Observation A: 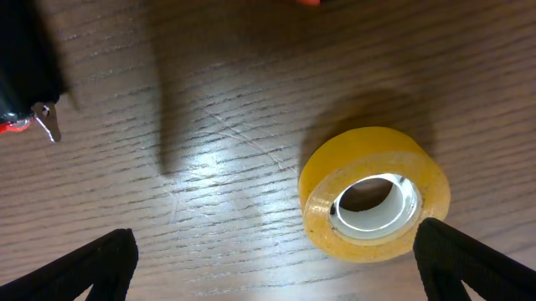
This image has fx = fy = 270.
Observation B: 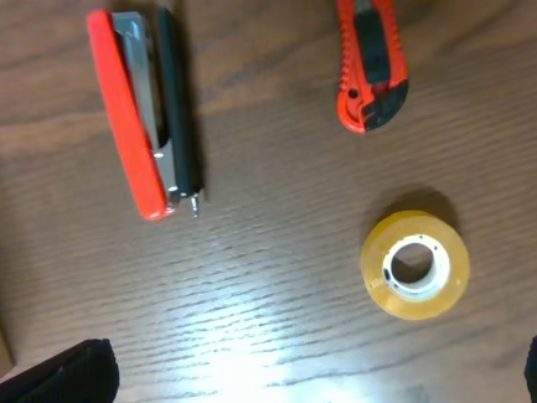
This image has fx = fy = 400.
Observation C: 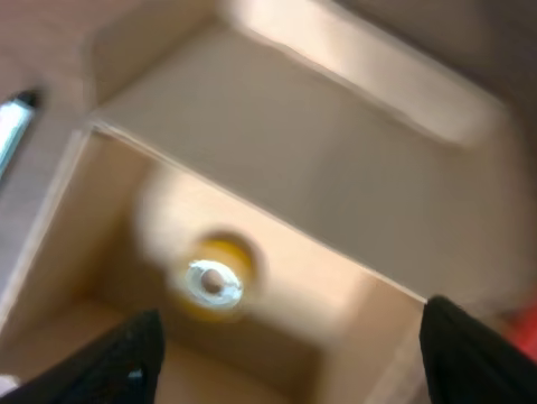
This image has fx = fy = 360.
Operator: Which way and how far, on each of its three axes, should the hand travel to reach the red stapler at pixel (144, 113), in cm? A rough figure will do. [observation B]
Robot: 8 to the left / 4 up / 13 forward
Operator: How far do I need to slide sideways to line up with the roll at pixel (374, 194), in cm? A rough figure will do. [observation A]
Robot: 5 to the right
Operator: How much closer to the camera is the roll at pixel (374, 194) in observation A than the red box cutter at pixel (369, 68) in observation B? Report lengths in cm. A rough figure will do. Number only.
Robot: 8
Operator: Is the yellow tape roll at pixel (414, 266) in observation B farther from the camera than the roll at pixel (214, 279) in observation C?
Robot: no
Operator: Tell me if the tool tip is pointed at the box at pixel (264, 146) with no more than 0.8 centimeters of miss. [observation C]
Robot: no
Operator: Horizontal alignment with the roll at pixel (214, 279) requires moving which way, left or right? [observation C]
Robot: left
